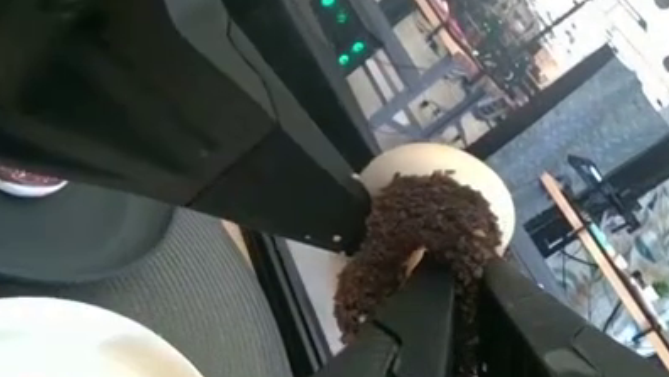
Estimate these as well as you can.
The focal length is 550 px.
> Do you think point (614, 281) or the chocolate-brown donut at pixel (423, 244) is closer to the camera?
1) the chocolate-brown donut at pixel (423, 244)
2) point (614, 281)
1)
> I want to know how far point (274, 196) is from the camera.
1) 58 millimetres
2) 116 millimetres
2)
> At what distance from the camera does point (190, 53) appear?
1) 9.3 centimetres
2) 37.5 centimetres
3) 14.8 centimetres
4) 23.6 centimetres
1)
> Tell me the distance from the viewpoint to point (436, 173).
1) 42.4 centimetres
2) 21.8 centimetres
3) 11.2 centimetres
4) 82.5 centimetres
3)
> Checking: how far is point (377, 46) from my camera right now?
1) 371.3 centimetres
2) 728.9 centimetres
1)
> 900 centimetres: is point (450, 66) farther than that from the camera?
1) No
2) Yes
1)
